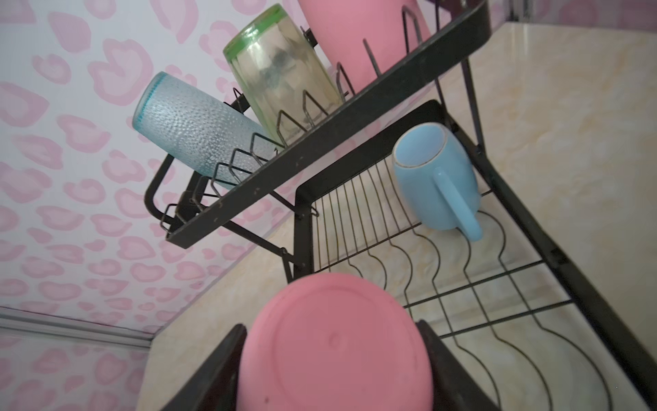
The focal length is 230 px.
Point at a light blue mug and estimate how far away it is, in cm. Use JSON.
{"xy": [434, 173], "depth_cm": 22.9}
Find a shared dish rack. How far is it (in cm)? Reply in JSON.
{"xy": [507, 310], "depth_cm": 22.1}
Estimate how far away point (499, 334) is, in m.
0.22
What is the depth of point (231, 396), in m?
0.06
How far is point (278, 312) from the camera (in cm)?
7.9
